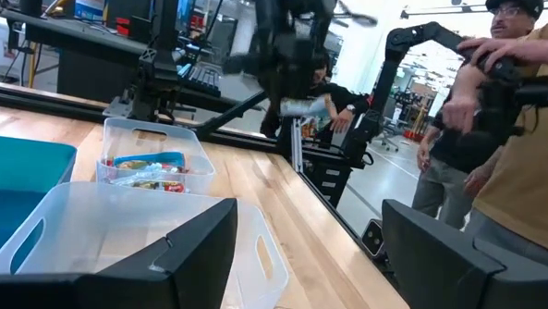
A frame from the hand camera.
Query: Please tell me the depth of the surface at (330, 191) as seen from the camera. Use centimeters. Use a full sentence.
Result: The surface at (330, 191) appears at a camera distance of 100 cm.
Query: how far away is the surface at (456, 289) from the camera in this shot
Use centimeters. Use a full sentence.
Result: Relative to the camera, the surface at (456, 289) sits at a depth of 6 cm.
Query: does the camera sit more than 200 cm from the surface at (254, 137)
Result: no
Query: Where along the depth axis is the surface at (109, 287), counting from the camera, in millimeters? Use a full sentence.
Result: In this image, the depth of the surface at (109, 287) is roughly 38 mm.
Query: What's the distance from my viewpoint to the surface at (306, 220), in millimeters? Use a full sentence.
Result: Measured from the camera, the surface at (306, 220) is 553 mm away.
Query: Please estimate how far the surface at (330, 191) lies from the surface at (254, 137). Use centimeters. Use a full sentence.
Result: The surface at (330, 191) and the surface at (254, 137) sit about 32 cm from each other.
